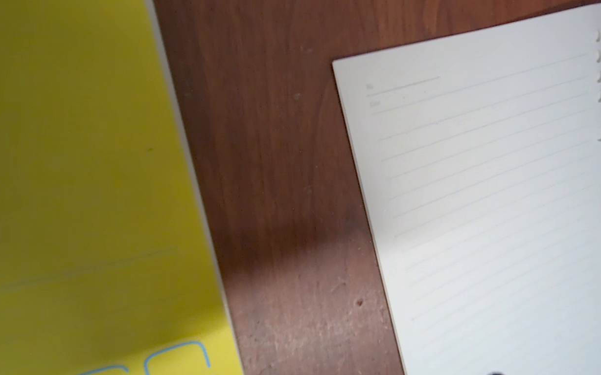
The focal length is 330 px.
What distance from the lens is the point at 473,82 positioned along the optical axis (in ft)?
0.46

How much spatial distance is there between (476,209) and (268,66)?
0.11 meters

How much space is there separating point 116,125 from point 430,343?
0.15 m

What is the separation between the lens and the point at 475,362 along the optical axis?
0.16 meters

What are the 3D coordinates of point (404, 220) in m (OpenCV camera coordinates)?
(0.047, 0.014, 0.141)

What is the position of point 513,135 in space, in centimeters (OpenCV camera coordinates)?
(10.6, -2.4, 14.7)

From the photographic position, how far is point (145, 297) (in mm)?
123

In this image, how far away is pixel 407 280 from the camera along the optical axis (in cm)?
14.5

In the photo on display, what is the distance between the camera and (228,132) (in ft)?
0.41

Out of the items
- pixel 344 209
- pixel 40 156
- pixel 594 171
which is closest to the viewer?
pixel 40 156

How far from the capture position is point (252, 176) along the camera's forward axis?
12.8 cm

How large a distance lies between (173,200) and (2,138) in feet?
0.15

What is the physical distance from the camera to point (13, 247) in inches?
4.60

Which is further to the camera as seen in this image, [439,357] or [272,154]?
[439,357]

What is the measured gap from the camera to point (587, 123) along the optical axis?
15.5 centimetres

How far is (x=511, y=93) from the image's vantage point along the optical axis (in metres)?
0.14

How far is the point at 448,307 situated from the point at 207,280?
0.366 ft

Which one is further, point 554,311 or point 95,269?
point 554,311

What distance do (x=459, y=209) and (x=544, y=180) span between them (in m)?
0.06

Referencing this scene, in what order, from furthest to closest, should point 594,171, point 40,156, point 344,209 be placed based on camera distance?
point 594,171, point 344,209, point 40,156

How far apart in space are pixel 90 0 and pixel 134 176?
1.95 inches

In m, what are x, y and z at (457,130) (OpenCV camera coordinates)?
(0.073, -0.025, 0.141)
